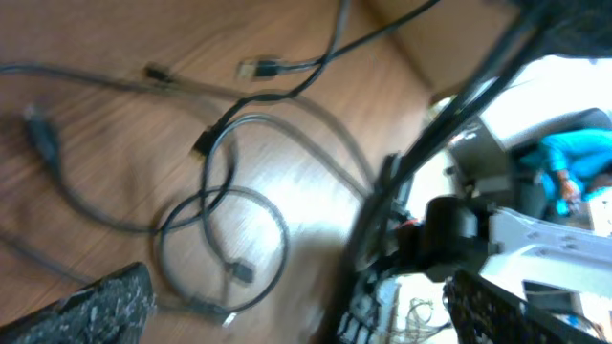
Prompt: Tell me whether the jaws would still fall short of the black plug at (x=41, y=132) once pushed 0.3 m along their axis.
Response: nope

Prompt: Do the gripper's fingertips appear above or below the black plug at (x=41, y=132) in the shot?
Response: below

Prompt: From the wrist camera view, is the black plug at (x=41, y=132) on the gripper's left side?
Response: yep

